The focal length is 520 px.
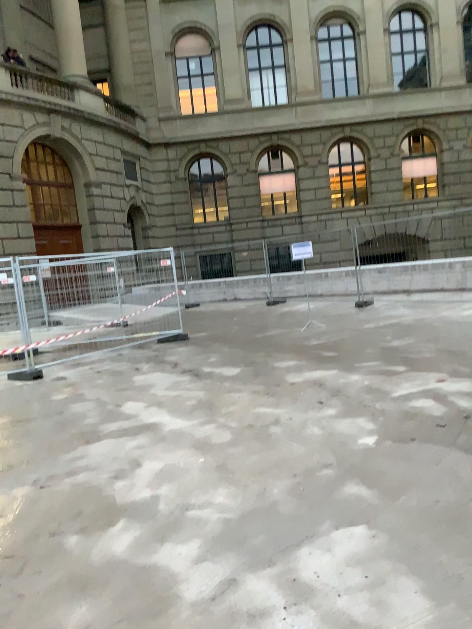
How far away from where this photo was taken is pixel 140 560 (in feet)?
8.63

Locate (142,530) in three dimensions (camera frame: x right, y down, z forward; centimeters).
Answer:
(-52, 126, 294)

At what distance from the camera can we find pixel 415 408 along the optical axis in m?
4.54

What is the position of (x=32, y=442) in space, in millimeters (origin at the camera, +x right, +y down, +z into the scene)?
(-1907, 1266, 4902)

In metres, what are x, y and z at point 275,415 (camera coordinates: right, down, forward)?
(0.38, 1.01, 4.88)

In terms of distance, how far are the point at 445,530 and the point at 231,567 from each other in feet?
3.53

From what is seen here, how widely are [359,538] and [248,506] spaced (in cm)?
73

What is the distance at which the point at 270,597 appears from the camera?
7.27 feet

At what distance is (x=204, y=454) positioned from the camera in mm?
4059

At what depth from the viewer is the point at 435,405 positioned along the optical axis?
4.55 m

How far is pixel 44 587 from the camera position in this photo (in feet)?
8.15

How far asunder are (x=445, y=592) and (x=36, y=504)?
8.46 ft

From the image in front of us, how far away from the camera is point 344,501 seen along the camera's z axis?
119 inches

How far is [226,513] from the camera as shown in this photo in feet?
9.96

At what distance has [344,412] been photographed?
467 cm
